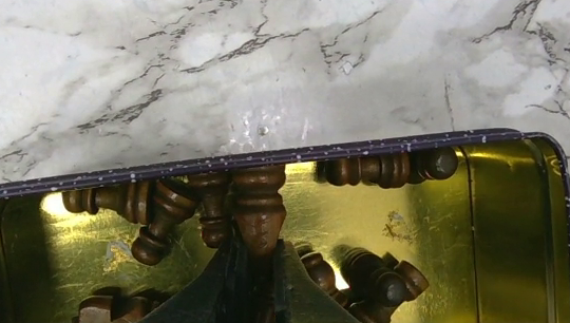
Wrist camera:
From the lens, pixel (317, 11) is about 17.2 centimetres away.
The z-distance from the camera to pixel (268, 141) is 16.8 centimetres.
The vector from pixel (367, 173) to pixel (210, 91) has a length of 6.2 centimetres.
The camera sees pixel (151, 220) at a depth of 14.4 centimetres.
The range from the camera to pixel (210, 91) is 16.4 centimetres.
